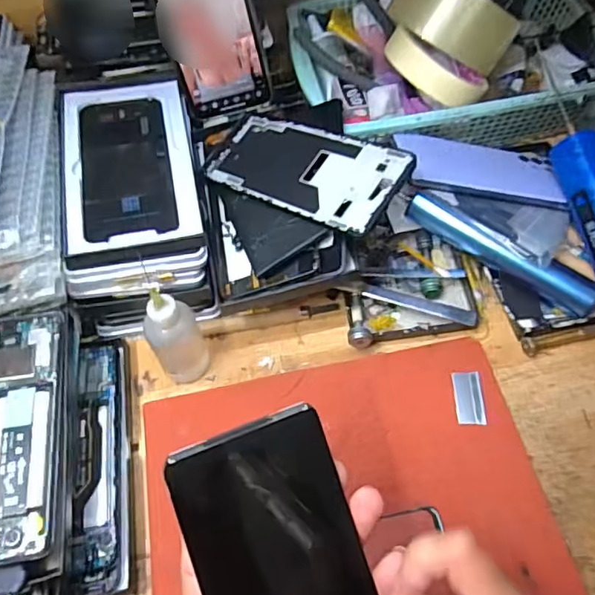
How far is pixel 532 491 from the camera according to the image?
1.196 ft

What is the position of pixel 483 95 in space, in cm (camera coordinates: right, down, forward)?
(16.3, -17.7, 48.8)

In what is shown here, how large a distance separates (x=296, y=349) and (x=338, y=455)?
0.089 meters

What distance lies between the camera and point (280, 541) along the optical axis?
0.240 m

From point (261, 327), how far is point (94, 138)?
0.648ft

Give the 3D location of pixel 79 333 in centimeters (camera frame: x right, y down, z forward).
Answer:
(-16.1, 2.6, 40.8)

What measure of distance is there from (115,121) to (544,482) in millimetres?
410

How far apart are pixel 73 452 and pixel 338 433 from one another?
180 mm

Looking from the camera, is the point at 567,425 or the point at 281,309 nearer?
the point at 567,425

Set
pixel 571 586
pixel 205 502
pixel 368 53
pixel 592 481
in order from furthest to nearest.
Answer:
1. pixel 368 53
2. pixel 592 481
3. pixel 571 586
4. pixel 205 502

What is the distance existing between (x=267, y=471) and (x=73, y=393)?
0.640 feet

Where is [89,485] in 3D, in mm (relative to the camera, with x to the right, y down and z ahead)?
(-137, 124, 366)

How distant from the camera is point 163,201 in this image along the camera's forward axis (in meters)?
0.406

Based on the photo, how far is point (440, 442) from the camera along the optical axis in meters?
0.383

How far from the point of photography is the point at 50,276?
1.198ft

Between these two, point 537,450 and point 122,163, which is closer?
point 537,450

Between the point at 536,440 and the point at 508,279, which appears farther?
the point at 508,279

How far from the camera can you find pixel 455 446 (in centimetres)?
38.0

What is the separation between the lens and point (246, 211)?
1.371 ft

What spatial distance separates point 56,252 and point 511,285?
0.334 m

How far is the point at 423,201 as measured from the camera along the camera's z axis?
16.93 inches

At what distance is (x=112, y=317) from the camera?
1.392ft

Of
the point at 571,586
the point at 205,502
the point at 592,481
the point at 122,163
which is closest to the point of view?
the point at 205,502
